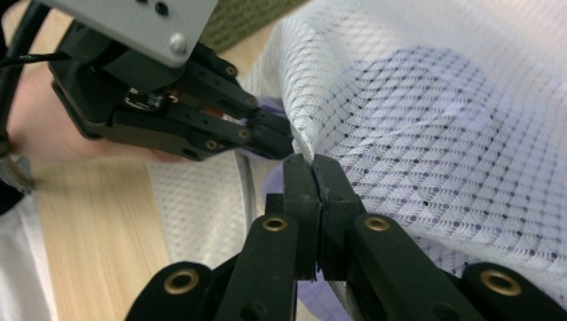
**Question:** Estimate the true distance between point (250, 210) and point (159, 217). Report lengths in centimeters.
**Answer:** 7.8cm

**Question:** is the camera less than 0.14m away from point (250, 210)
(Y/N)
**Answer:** N

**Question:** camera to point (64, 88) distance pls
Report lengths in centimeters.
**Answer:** 12.1cm

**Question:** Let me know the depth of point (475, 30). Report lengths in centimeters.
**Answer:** 23.3cm

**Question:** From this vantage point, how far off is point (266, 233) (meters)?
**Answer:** 0.067m

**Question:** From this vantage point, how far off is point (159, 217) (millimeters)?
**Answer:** 239mm

